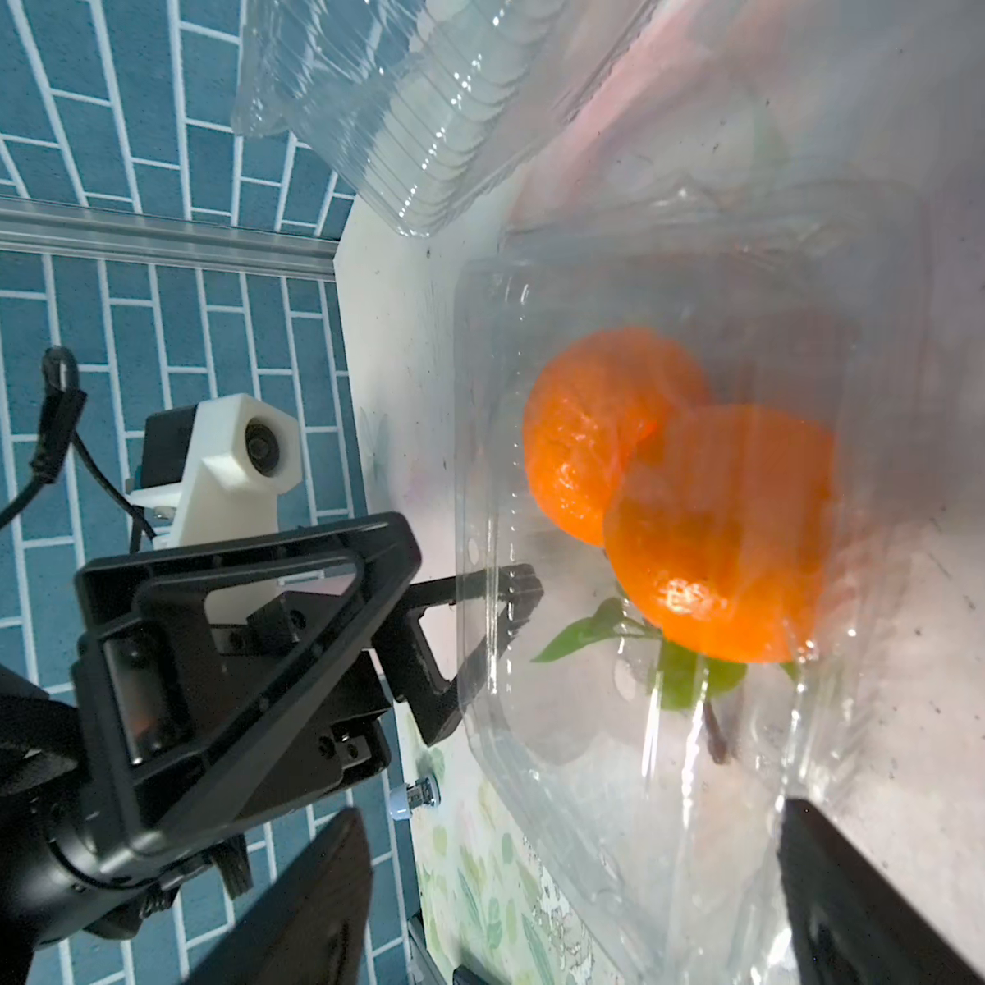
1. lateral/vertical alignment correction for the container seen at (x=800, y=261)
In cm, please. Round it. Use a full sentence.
Aiming the tool tip at the container seen at (x=800, y=261) without moving forward requires 7 centimeters to the right and 8 centimeters up.
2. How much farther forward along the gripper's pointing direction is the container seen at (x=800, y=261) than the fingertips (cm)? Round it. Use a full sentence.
The approach depth from the fingertips to the container seen at (x=800, y=261) is about 10 centimeters.
